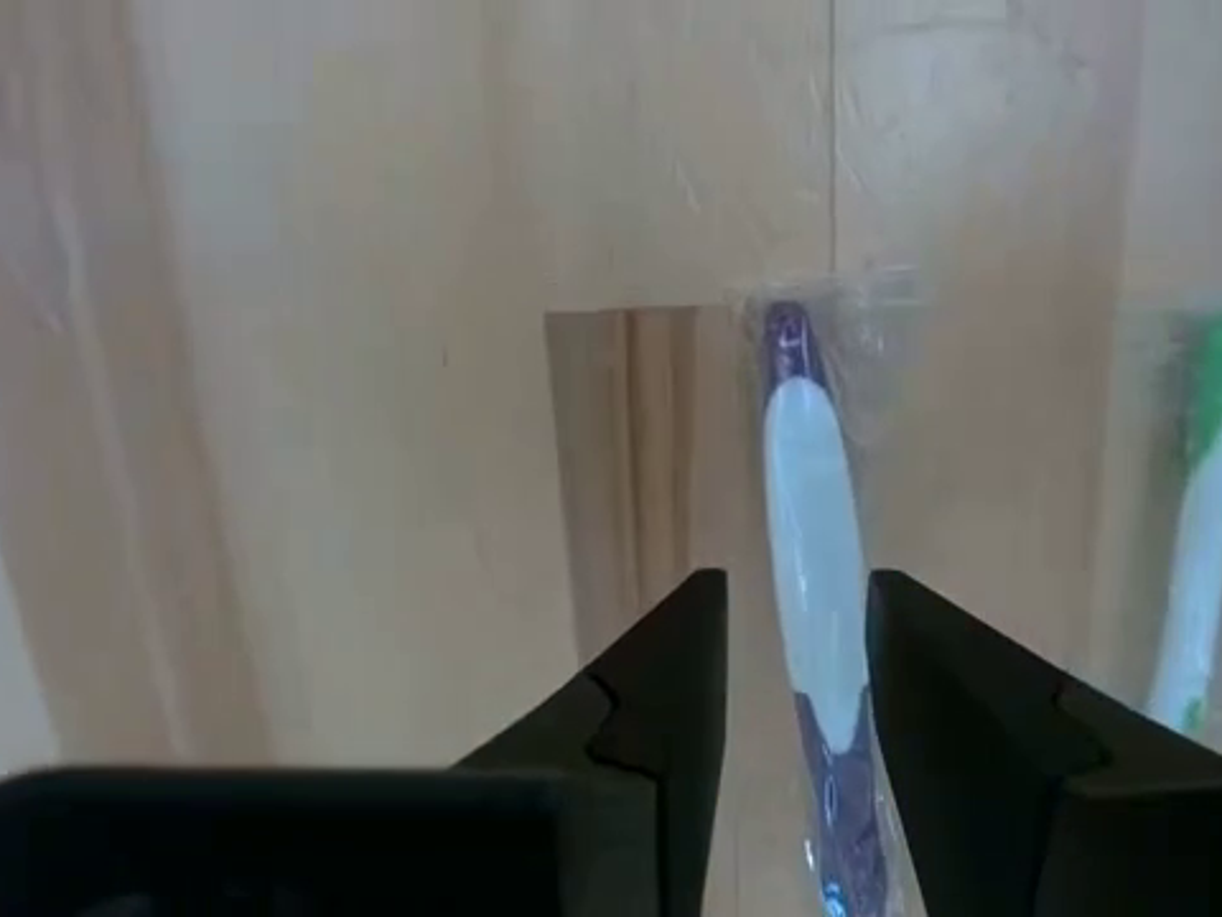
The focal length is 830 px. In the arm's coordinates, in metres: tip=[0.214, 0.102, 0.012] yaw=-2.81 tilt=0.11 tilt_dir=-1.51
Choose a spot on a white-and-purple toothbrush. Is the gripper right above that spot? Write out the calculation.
White-and-purple toothbrush: at (793, 436)
Going straight down, the gripper lands at: (786, 552)
Offset right in the image ≈ 0.001 m
Offset up in the image ≈ 0.018 m
Image right, in the arm's axes = (cos(yaw), sin(yaw)) = (cos(-2.81), sin(-2.81)) = (-0.946, -0.326)
Image up, in the arm's axes = (-sin(yaw), cos(yaw)) = (0.326, -0.946)
Move = offset right × image right + offset up × image up = 0.001 × (-0.946, -0.326) + 0.018 × (0.326, -0.946) = (0.005, -0.017) m
Target = tip + move = (0.214, 0.102) + (0.005, -0.017) = (0.219, 0.085) m
Distance to move = √(0.005² + (-0.017)²) = 0.018 m
Lined up (within 0.02 m)? 0.018 < 0.02, so yes
